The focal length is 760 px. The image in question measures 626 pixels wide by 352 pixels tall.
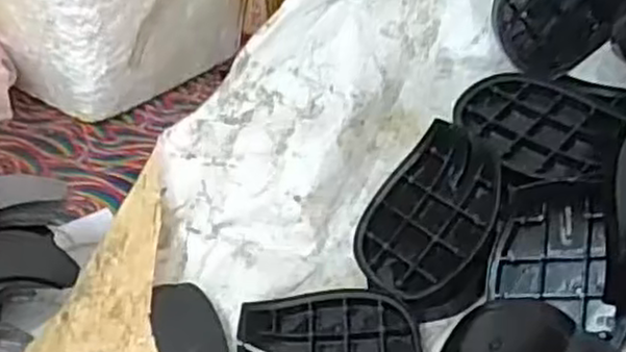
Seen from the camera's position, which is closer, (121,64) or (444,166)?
(444,166)

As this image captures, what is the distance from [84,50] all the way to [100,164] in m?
0.110

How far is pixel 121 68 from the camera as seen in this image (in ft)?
2.542

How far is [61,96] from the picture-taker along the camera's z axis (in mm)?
773

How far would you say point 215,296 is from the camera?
1.753 ft

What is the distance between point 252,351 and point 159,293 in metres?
0.075

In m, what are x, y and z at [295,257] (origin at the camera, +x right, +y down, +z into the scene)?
(-0.013, 0.063, 0.575)

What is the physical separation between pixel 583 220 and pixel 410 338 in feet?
0.449

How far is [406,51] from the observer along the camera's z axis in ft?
2.117

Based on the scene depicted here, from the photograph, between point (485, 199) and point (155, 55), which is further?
point (155, 55)

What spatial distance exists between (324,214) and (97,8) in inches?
12.15

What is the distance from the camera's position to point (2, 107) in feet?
2.510

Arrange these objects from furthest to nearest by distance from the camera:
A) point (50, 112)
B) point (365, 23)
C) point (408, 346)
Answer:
point (50, 112) → point (365, 23) → point (408, 346)

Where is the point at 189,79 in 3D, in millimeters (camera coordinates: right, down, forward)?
(-136, -103, 858)

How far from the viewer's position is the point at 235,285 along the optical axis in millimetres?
536

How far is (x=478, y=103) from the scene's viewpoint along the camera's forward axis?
1.887 feet

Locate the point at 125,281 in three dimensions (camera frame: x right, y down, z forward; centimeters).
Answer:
(-12.7, 7.2, 51.4)

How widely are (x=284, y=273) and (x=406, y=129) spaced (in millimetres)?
166

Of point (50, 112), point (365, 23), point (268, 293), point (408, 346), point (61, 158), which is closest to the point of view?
point (408, 346)

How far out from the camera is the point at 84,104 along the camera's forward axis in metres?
0.772

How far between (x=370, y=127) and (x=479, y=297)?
0.175 meters

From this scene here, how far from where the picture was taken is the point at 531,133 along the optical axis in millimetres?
558

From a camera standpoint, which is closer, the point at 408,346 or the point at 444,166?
the point at 408,346
